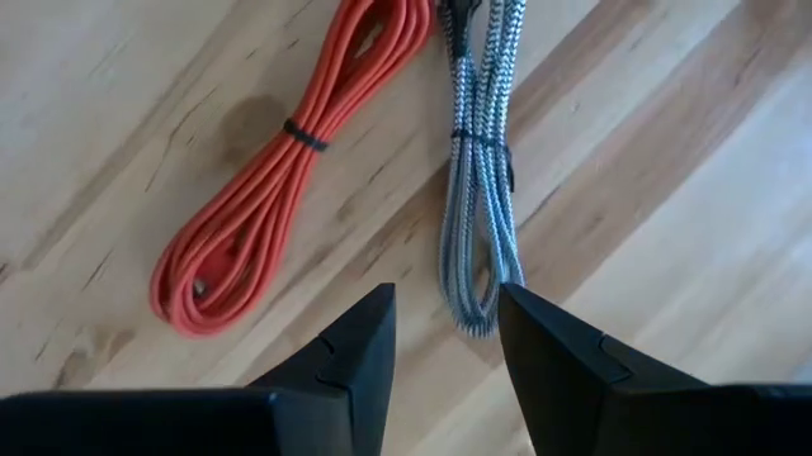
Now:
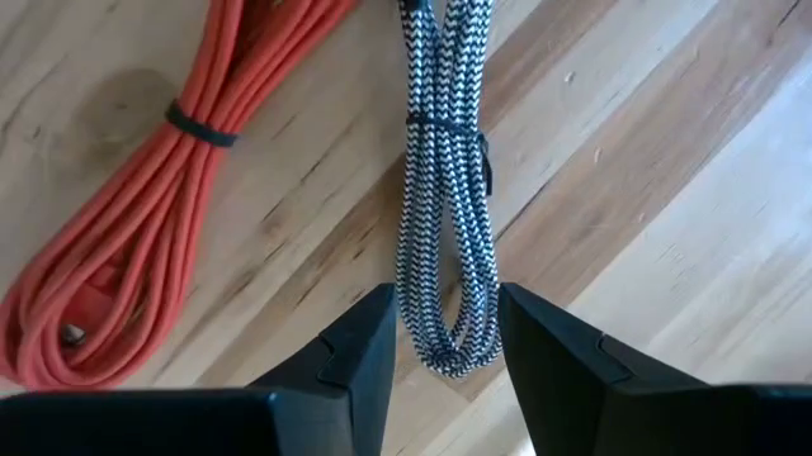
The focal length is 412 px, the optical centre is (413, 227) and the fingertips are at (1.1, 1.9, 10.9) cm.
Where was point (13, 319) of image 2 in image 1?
[165, 273]
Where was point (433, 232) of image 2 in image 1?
[468, 221]
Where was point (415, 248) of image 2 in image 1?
[454, 234]
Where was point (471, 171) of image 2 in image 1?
[498, 174]
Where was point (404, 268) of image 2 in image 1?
[445, 249]
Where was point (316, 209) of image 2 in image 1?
[379, 202]
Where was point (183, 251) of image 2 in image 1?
[282, 230]
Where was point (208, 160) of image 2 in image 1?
[309, 160]
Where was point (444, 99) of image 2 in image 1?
[480, 120]
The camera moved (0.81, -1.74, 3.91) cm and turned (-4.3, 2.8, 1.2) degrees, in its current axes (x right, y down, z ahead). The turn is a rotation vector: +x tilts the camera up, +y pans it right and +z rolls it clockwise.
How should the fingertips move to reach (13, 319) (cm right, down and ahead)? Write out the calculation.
In image 1: (165, 273)
Lens distortion: small
With the camera's turn undone = (165, 273) rotated by (4.3, -2.8, -1.2) degrees = (139, 248)
Shift in x = 139 - 13 = 126 px
Pixels from centre = 139 - 413 = -274 px
Depth = (focal length * move right - pixels from centre * move ahead) / shift = (412 * 0.81 - (-274) * 3.91) / 126 = (333.72 - (-1071.34)) / 126 = 1405.06 / 126 = 11.2 cm
Right of the camera = (x - centre x) * depth / focal length = (13 - 413) * 11.2 / 412 = -10.9 cm
Down from the camera = (y - centre y) * depth / focal length = (319 - 227) * 11.2 / 412 = 2.5 cm
Offset = (right, down, depth) - fingertips = (-10.9, 2.5, 11.2) - (1.1, 1.9, 10.9) = (-12.0, 0.6, 0.3) cm
Is that point where the fingertips would close? no
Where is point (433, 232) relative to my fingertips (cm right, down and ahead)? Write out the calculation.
In image 1: (468, 221)
Lens distortion: small
With the camera's turn undone = (468, 221) rotated by (4.3, -2.8, -1.2) degrees = (447, 189)
Shift in y = 189 - 232 = -43 px
Pixels from centre = 189 - 227 = -38 px
Depth = (focal length * move down - pixels from centre * move ahead) / shift = (412 * (-1.74) - (-38) * 3.91) / (-43) = (-716.88 - (-148.58)) / (-43) = -568.3 / (-43) = 13.2 cm
Right of the camera = (x - centre x) * depth / focal length = (433 - 413) * 13.2 / 412 = 0.6 cm
Down from the camera = (y - centre y) * depth / focal length = (232 - 227) * 13.2 / 412 = 0.2 cm
Offset = (right, down, depth) - fingertips = (0.6, 0.2, 13.2) - (1.1, 1.9, 10.9) = (-0.5, -1.7, 2.3) cm
Is that point where the fingertips would close? no
